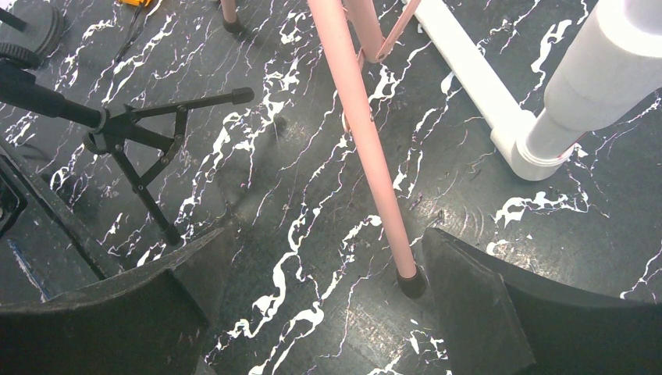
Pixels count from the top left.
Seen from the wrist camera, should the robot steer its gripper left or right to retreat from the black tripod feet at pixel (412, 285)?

Left

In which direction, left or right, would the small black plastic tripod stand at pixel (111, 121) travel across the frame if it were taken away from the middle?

Left

